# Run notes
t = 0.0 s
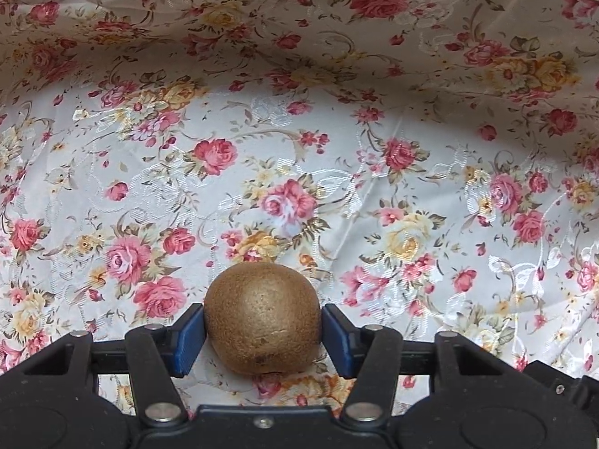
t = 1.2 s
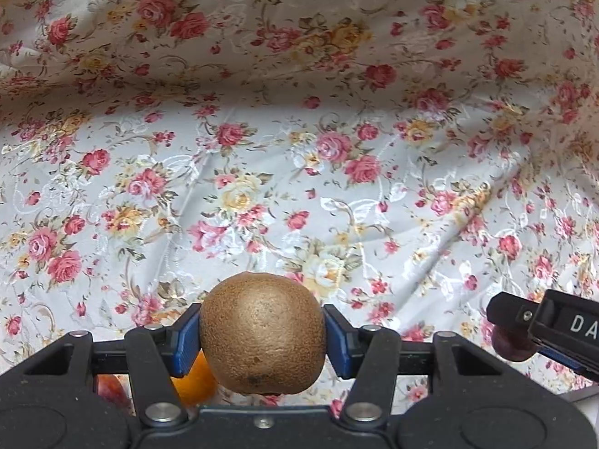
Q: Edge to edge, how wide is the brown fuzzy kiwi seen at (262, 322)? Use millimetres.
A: Approximately 48 millimetres.
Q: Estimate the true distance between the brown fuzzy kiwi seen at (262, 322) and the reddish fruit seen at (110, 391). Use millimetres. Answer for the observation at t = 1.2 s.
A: That's roughly 129 millimetres.
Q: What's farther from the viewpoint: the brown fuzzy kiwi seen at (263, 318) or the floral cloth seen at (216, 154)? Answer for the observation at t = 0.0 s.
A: The floral cloth, by depth.
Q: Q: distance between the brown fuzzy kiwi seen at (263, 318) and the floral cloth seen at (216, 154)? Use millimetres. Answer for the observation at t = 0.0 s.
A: approx 110 millimetres
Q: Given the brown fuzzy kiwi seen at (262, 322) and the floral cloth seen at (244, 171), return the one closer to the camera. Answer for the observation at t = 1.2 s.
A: The brown fuzzy kiwi is nearer.
